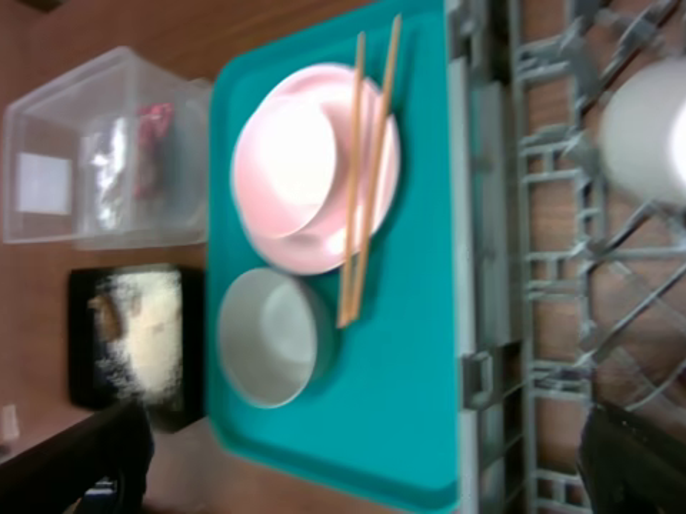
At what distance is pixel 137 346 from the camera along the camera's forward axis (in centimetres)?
61.5

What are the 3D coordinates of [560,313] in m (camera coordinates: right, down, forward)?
(0.144, 0.037, 0.299)

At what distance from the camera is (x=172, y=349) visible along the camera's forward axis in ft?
1.865

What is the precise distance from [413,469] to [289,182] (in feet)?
0.905

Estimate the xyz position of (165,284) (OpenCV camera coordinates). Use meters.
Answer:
(-0.217, 0.034, 0.579)

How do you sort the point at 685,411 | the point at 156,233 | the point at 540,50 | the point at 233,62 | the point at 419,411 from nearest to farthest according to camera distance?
the point at 685,411 < the point at 540,50 < the point at 419,411 < the point at 233,62 < the point at 156,233

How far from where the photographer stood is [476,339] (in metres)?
0.243

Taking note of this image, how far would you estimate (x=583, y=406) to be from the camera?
0.286 m

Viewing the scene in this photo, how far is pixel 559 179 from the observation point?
299 millimetres

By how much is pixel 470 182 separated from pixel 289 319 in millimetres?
256

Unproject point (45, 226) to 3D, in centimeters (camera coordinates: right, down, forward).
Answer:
(-42.0, -4.3, 67.1)

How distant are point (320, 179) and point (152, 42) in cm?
37.4

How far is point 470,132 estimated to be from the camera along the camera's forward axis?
24.8 cm

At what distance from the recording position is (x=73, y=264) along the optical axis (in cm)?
73.9

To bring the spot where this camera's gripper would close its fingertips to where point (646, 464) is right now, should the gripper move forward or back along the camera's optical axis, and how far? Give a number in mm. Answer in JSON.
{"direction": "back", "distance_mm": 23}

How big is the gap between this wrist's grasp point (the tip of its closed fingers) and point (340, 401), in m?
0.332

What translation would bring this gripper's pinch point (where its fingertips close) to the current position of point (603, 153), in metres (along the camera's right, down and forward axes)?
(0.137, -0.091, 0.148)

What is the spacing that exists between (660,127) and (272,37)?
0.406 metres

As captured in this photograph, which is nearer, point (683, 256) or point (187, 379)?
point (683, 256)

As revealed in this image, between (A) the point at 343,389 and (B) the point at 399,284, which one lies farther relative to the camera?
(A) the point at 343,389

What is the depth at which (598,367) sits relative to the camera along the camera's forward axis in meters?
0.283

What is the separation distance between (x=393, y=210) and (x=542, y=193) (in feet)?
0.394

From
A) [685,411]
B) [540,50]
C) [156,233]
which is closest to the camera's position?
[685,411]

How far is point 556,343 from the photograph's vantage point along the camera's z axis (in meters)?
0.300

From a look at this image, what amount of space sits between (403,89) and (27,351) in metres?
0.826

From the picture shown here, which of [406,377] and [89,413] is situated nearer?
[406,377]

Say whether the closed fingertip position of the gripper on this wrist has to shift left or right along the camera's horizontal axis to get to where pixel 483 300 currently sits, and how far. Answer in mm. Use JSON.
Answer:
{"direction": "right", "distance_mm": 75}
